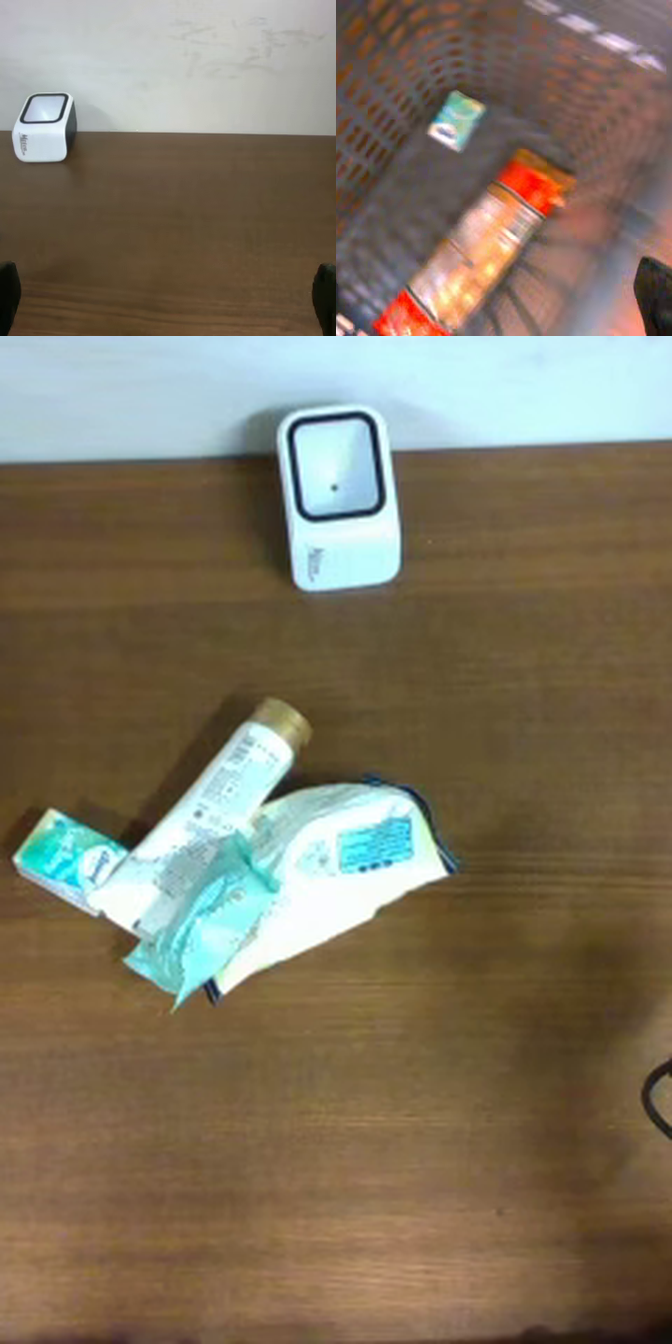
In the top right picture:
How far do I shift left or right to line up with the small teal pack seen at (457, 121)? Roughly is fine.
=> Left 4 centimeters.
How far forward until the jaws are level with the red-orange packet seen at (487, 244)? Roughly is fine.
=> About 22 centimeters.
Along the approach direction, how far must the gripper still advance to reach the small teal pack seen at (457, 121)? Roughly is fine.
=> About 34 centimeters.
